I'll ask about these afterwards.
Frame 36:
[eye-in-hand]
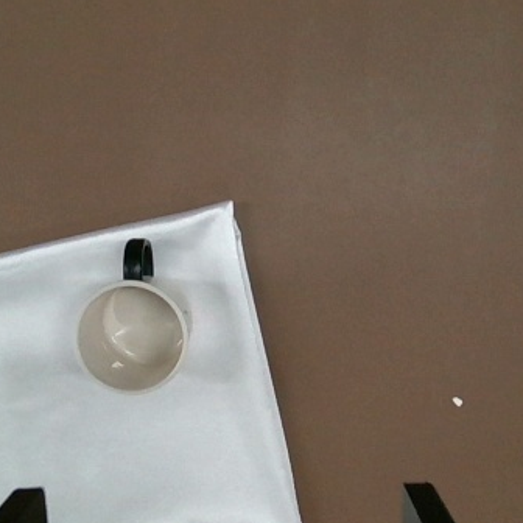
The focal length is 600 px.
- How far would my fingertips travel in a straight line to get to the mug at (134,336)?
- 42.7 cm
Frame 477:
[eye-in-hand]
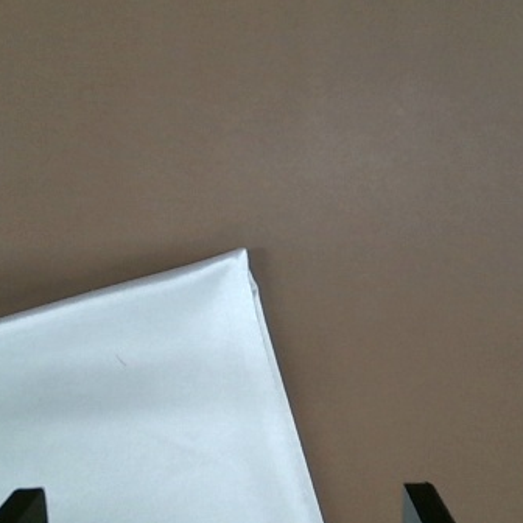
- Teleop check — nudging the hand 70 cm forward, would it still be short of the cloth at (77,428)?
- No
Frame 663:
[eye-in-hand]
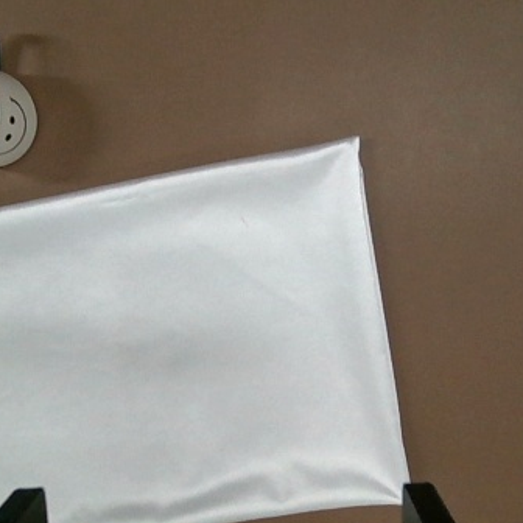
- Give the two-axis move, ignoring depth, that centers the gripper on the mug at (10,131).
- 20.1 cm left, then 14.0 cm up
